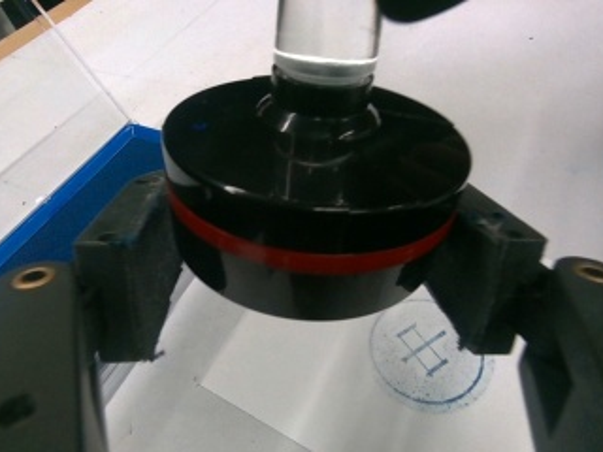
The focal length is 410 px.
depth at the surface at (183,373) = 0.154 metres
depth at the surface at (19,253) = 0.183 metres
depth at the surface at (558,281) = 0.071 metres
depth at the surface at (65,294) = 0.063 metres
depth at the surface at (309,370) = 0.151 metres
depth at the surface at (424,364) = 0.149 metres
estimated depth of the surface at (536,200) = 0.191 metres
